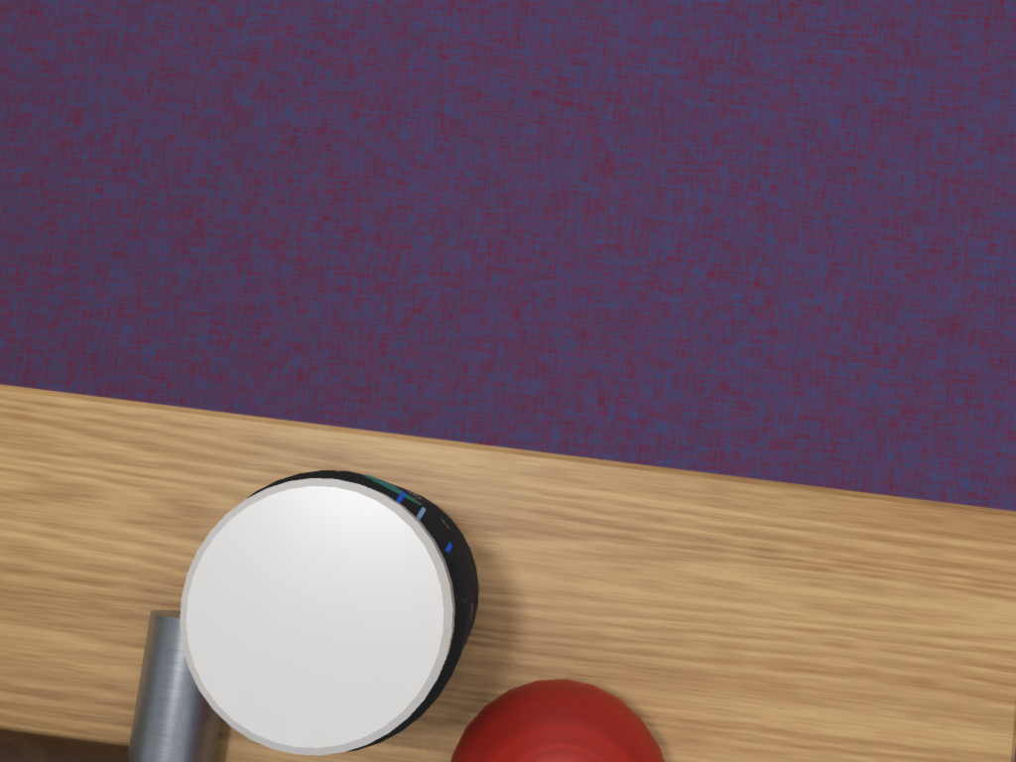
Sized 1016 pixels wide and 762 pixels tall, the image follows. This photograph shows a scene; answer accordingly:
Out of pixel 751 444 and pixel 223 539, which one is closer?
pixel 223 539

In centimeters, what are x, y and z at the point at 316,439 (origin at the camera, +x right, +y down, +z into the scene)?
(-6.4, 1.9, 41.4)

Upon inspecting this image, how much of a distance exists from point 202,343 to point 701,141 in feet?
1.493

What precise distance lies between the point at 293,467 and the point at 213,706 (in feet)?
0.441

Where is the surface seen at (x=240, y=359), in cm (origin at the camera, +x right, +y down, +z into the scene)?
(-22.3, -1.8, 103.2)

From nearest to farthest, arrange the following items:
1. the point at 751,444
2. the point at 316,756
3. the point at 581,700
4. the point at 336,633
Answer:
the point at 336,633, the point at 581,700, the point at 316,756, the point at 751,444

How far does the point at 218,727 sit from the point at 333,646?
124 mm

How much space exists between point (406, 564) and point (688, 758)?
0.524 feet

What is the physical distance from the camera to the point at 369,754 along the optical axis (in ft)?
1.317

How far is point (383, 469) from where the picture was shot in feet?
1.354

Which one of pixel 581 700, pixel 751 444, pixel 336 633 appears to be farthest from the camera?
pixel 751 444

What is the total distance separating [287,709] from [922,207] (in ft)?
2.910

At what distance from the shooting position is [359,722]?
285mm

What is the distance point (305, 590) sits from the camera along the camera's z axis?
0.947 feet

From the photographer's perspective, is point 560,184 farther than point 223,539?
Yes

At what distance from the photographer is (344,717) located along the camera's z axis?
0.285m

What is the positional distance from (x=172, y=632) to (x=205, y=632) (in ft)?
0.330

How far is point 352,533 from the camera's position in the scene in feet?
0.952

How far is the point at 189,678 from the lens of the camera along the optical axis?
0.380 m

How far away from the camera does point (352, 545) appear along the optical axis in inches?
11.41

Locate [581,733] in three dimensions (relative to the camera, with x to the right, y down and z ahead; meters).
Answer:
(0.021, 0.099, 0.348)

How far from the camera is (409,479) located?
412mm
